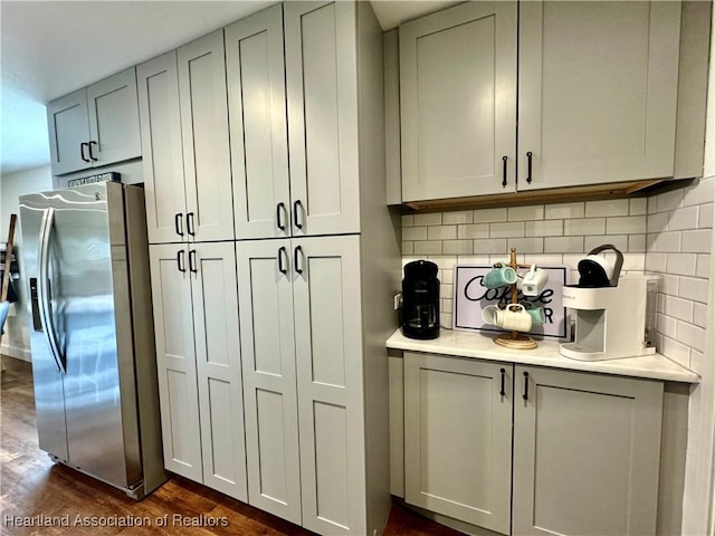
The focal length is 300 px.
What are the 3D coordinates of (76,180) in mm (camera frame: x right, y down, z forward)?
(-1909, -596, 2070)

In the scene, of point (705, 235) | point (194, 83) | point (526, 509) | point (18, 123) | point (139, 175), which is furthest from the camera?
point (18, 123)

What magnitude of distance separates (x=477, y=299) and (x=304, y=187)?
3.57ft

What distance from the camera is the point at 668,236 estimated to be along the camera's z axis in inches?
48.4

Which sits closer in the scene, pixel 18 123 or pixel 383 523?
pixel 383 523

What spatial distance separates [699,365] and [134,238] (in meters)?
2.59

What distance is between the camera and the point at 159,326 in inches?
70.1

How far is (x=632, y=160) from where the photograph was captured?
1151 millimetres

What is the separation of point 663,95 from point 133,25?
223 centimetres

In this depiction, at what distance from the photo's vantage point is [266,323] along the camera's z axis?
4.81 feet

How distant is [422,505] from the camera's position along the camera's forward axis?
1.51 m

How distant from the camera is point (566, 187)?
4.13 ft

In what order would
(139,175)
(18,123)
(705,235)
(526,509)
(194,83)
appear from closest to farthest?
(705,235), (526,509), (194,83), (139,175), (18,123)

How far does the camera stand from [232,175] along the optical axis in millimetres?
1495

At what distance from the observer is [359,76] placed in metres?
1.23

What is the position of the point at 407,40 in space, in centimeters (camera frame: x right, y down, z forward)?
(24, -109, 146)

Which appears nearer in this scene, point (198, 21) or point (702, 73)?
point (702, 73)

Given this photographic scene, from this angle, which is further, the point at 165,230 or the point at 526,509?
the point at 165,230

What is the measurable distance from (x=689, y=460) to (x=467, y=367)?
0.78 m

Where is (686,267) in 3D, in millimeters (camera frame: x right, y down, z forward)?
(1227, -2, 1137)

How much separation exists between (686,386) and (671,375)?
88mm

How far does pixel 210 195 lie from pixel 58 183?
58.1 inches

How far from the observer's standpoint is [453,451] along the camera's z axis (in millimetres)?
1436
